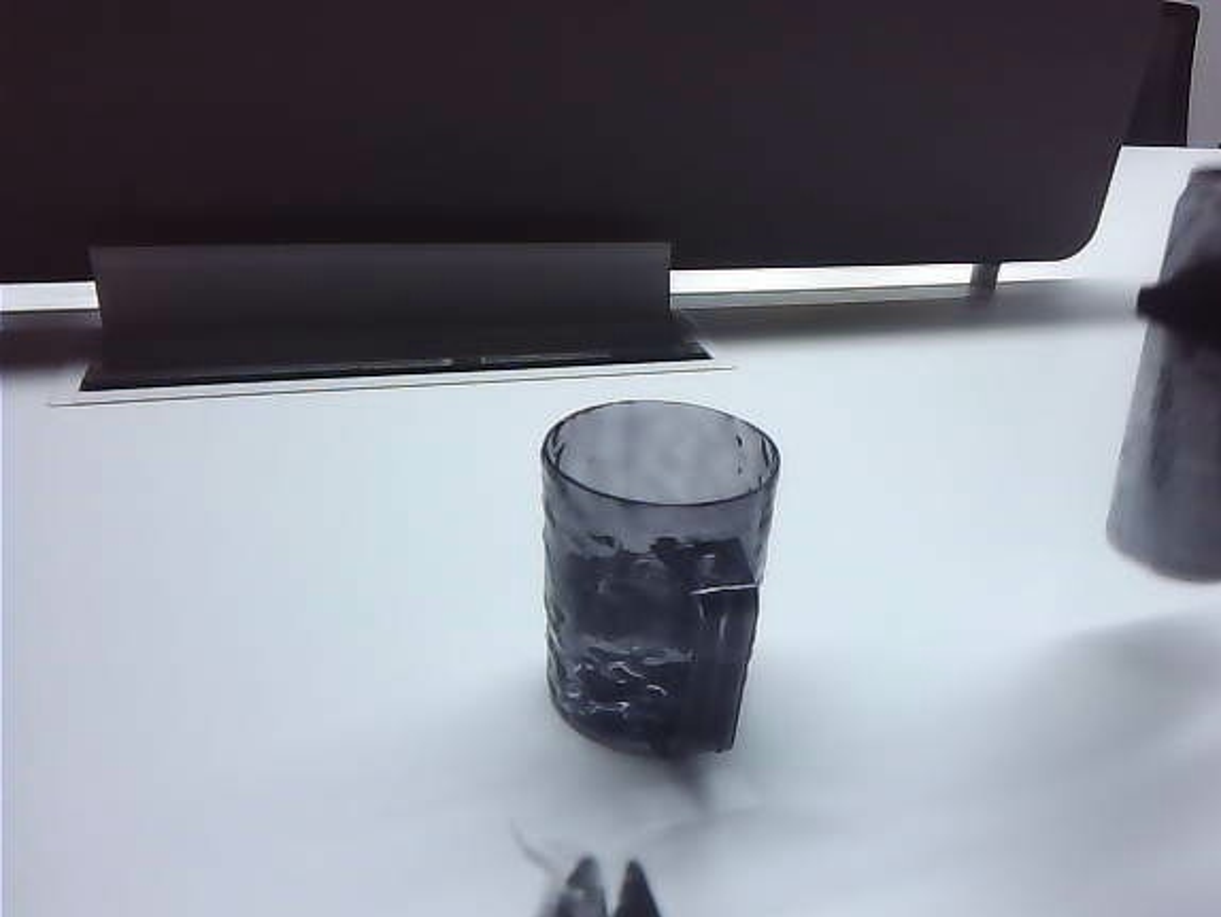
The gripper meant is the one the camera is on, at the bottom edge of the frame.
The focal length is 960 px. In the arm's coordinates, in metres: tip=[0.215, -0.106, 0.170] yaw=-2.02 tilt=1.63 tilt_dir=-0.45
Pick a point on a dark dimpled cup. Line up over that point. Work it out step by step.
Dark dimpled cup: pixel (649, 564)
Going straight down, the gripper lands: below the image
Offset right in the image ~ -0.004 m
Offset up in the image ~ 0.184 m
Image right, in the arm's axes = (cos(yaw), sin(yaw)) = (cos(-2.02), sin(-2.02)) = (-0.434, -0.901)
Image up, in the arm's axes = (-sin(yaw), cos(yaw)) = (0.901, -0.434)
Move = offset right * image right + offset up * image up = -0.004 * (-0.434, -0.901) + 0.184 * (0.901, -0.434) = (0.168, -0.076) m
Goal = tip + move = (0.215, -0.106) + (0.168, -0.076) = (0.383, -0.182) m
Distance to move = sqrt(0.168**2 + (-0.076)**2) = 0.184 m
Lined up before the move (within 0.02 m)? 0.184 >= 0.02, so no
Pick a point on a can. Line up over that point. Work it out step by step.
Can: pixel (1202, 424)
Going straight down, the gripper lands: below the image
Offset right in the image ~ 0.187 m
Offset up in the image ~ 0.254 m
Image right, in the arm's axes = (cos(yaw), sin(yaw)) = (cos(-2.02), sin(-2.02)) = (-0.434, -0.901)
Image up, in the arm's axes = (-sin(yaw), cos(yaw)) = (0.901, -0.434)
Move = offset right * image right + offset up * image up = 0.187 * (-0.434, -0.901) + 0.254 * (0.901, -0.434) = (0.148, -0.279) m
Goal = tip + move = (0.215, -0.106) + (0.148, -0.279) = (0.363, -0.385) m
Distance to move = sqrt(0.148**2 + (-0.279)**2) = 0.316 m
Lined up before the move (within 0.02 m)? 0.316 >= 0.02, so no
